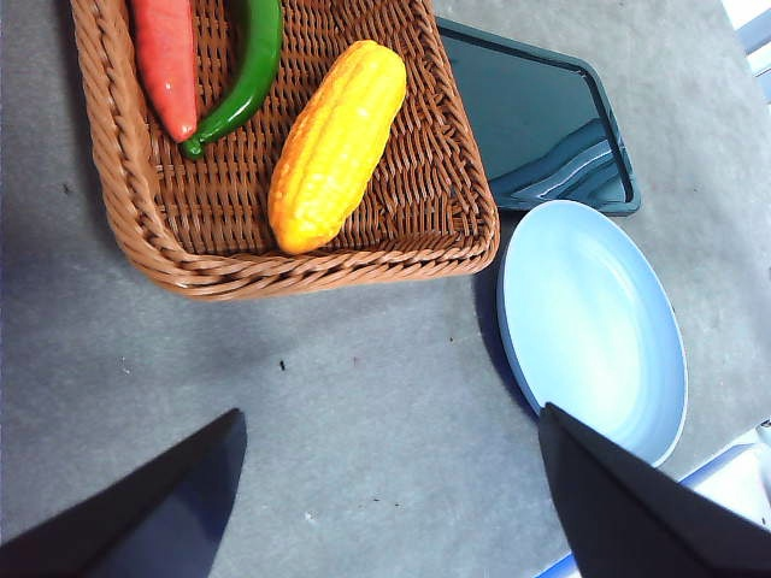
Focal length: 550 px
Should the hand be moved left or right to match up with the orange-yellow corn at pixel column 335, row 147?
Answer:
Left.
which direction should the robot hand go, and how much, to face the brown wicker basket at pixel column 204, row 264 straight on
Measure in centimetres.
Answer:
Left by 7 cm / up by 1 cm.
10 cm forward along the gripper axis — would that still leave it short of the plate at pixel column 590, row 331?
Answer:
Yes.
For the fingertips to meet the green pepper at pixel column 241, row 72, what sideways, vertical and forward/back shift is required (centimetres)?
Answer:
Left by 8 cm / up by 8 cm / forward by 20 cm.
How far would the fingers have to move in a straight line to touch the red pepper at pixel column 164, row 55 (centimetres)?
Answer:
21 cm.
Please report the distance between the lens and the orange-yellow corn at pixel column 335, row 147. Measure in centimetres.
Answer:
27 cm.
